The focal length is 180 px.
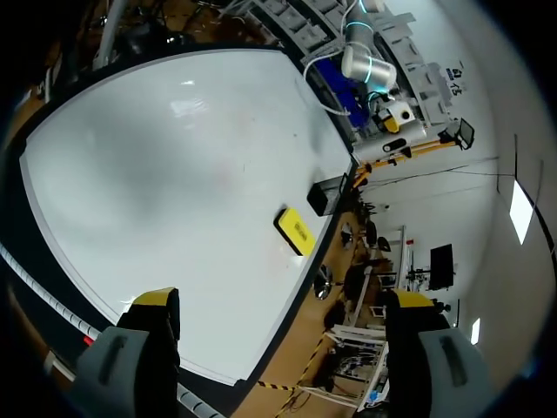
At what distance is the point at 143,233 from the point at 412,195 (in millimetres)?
3102

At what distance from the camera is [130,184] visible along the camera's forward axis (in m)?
0.187

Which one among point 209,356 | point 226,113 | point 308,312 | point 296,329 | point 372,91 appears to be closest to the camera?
point 209,356

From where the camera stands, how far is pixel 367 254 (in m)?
2.778

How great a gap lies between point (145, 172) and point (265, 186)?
0.232 m

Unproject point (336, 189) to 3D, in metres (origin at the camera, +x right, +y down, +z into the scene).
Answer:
(0.128, -0.057, 0.426)

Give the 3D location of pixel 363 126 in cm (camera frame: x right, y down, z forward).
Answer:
(97.4, -105.0, 190.4)

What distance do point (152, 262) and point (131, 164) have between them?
0.469 feet

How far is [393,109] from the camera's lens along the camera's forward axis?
1.133 feet

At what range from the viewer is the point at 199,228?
0.259 meters

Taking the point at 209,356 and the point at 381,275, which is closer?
the point at 209,356

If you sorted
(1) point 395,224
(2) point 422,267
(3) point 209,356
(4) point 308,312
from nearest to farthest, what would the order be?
(3) point 209,356
(4) point 308,312
(1) point 395,224
(2) point 422,267

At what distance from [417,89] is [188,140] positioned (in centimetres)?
199.2

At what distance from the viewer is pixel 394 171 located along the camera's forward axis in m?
2.284

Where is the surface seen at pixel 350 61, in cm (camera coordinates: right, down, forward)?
(18.3, -41.5, 34.8)

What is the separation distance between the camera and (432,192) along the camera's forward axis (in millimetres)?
2124

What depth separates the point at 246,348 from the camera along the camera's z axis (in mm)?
269

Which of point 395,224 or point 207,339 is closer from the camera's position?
point 207,339

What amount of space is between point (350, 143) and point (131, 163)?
2.863 ft

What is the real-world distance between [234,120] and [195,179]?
16.0 centimetres

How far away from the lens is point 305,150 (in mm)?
504

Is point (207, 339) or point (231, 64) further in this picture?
point (231, 64)

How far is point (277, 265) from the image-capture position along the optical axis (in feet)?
1.183
